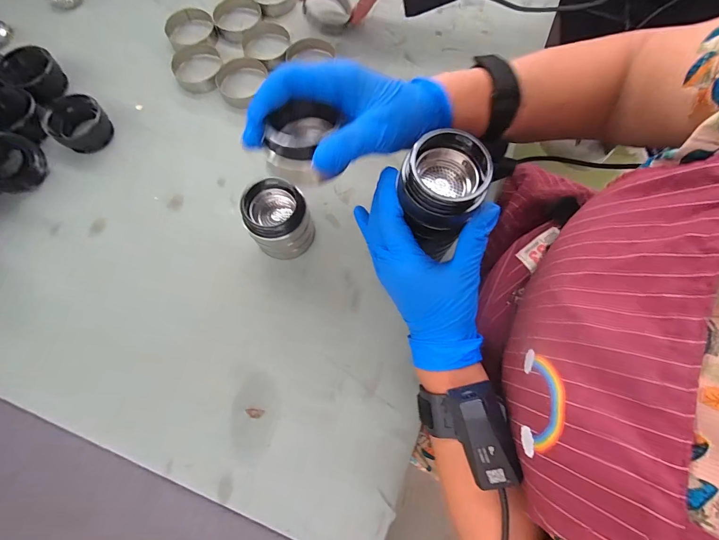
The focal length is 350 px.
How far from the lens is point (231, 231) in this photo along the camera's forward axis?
0.398 m

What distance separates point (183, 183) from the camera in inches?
16.49

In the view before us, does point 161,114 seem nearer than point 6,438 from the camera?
No

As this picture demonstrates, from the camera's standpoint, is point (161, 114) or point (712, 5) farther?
point (712, 5)

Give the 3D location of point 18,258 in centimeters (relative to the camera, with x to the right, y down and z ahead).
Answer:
(-38.7, -1.3, 39.8)

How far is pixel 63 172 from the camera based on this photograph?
0.416 m

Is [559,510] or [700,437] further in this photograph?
[559,510]

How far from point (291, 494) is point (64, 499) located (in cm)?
20.5

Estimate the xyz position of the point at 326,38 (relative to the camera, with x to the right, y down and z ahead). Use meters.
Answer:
(-0.045, -0.319, 0.483)

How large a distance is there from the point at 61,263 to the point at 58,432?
0.180 meters

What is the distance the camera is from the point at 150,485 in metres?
0.321

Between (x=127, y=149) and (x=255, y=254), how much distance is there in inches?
8.69

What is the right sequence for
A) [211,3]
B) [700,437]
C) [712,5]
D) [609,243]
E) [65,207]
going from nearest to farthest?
[700,437]
[609,243]
[65,207]
[211,3]
[712,5]

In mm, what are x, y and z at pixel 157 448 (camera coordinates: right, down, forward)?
(-189, 167, 328)

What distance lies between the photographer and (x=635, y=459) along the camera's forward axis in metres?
0.165

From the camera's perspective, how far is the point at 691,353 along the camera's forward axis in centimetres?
16.4

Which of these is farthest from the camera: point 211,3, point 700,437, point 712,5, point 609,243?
point 712,5

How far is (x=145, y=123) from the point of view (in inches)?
17.62

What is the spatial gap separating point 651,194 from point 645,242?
0.039 meters

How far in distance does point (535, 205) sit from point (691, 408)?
29.5cm

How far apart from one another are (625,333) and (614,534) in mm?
97

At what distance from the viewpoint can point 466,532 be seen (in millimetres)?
267

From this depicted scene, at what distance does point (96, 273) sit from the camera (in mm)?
395
